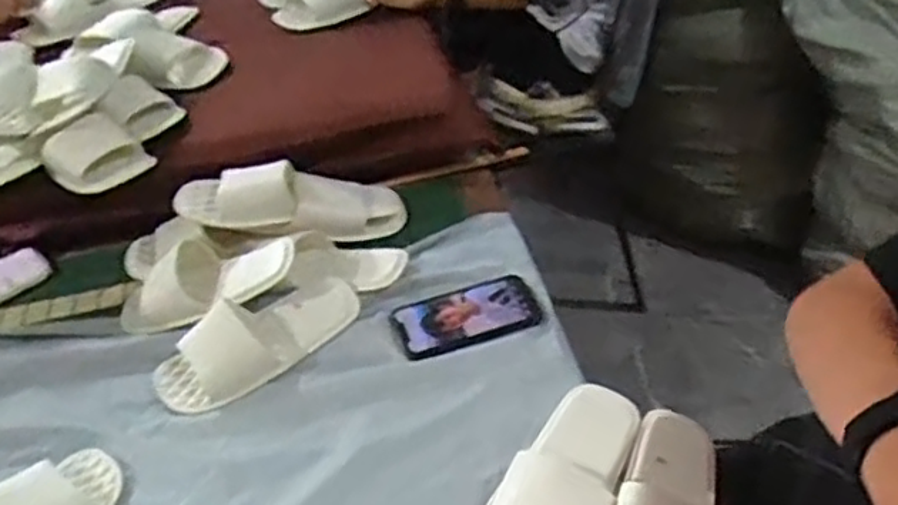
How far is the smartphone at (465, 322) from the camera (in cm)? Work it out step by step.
Edges: (398, 338), (535, 298)
True size parallel to the image plane ≈ 16.0 cm
Size in the image = √((535 − 398)² + (338 − 298)²) = 143 px
Focal length ≈ 830 px
Depth = focal length × true size / size in the image = 830 × 16.0 / 143 = 92.9 cm
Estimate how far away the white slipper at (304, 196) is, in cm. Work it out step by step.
Edges: (177, 190), (407, 210)
True size parallel to the image plane ≈ 28.5 cm
Size in the image = √((407 − 177)² + (210 − 190)²) = 231 px
Depth = focal length × true size / size in the image = 830 × 28.5 / 231 = 102.4 cm
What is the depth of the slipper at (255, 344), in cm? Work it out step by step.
Edges: (156, 394), (345, 280)
True size parallel to the image plane ≈ 24.0 cm
Size in the image = √((345 − 156)² + (394 − 280)²) = 221 px
Depth = focal length × true size / size in the image = 830 × 24.0 / 221 = 90.1 cm
